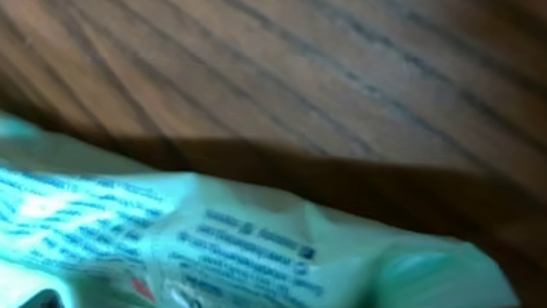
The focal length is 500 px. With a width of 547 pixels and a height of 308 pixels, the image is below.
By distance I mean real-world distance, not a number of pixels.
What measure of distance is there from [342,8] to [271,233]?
0.136ft

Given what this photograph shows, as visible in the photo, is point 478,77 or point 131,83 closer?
point 478,77

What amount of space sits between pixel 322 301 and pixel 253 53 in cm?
4.7

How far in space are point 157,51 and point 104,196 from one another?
0.034 metres

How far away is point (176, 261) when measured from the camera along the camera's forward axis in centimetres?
8.5

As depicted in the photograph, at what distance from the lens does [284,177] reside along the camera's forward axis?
101 mm

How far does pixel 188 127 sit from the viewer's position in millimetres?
106

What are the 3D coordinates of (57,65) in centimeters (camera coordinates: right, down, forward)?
(-5.3, -2.2, 11.5)

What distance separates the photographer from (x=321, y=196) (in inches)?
3.90

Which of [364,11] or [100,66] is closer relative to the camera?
[364,11]

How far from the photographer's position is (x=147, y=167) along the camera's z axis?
10.4cm

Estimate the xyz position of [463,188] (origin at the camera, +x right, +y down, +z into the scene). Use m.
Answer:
(0.031, 0.006, 0.090)

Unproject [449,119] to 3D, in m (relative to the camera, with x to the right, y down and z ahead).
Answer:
(0.029, -0.006, 0.088)

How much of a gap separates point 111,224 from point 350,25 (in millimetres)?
56

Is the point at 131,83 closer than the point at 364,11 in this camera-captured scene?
No

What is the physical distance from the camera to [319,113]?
95 millimetres

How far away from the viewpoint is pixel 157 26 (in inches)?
4.06

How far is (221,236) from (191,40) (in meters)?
0.043

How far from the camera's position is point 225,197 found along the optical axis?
0.083 m

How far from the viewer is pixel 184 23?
10.1 centimetres

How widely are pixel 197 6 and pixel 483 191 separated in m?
0.062
